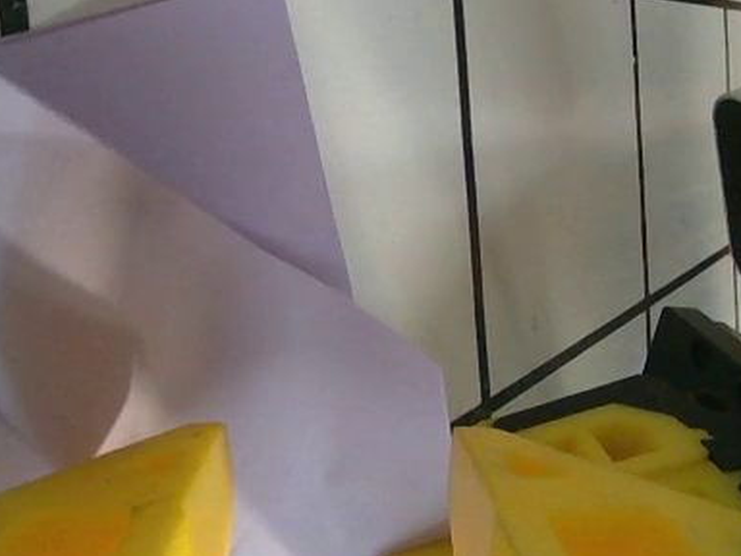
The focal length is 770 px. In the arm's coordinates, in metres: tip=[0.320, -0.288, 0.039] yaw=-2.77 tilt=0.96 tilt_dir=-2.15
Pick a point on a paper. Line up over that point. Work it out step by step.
Paper: pixel (112, 317)
Spot straight below the gripper: (192, 422)
Error right in the picture: about -0.013 m
Error up in the picture: about 0.017 m
Picture right, in the arm's axes = (cos(yaw), sin(yaw)) = (cos(-2.77), sin(-2.77)) = (-0.932, -0.363)
Picture up, in the arm's axes = (-sin(yaw), cos(yaw)) = (0.363, -0.932)
Move = error right * picture right + error up * picture up = -0.013 * (-0.932, -0.363) + 0.017 * (0.363, -0.932) = (0.018, -0.011) m
Goal = tip + move = (0.320, -0.288) + (0.018, -0.011) = (0.338, -0.299) m
Length of the move = sqrt(0.018^2 + (-0.011)^2) = 0.021 m
Lined up before the move (within 0.02 m)? 0.021 >= 0.02, so no
